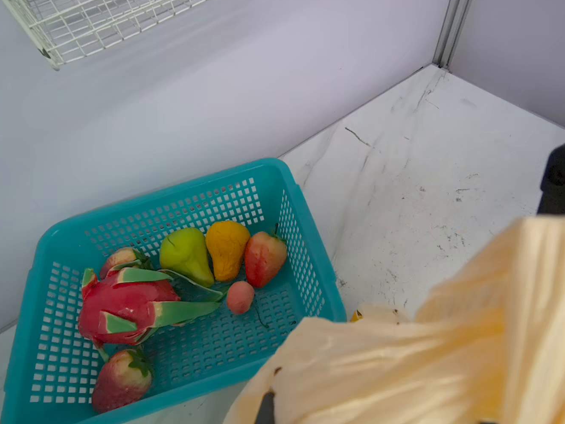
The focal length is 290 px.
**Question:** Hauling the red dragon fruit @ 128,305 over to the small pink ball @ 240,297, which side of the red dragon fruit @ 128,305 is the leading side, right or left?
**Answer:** right

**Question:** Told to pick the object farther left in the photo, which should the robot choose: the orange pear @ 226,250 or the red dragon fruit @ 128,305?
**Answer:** the red dragon fruit

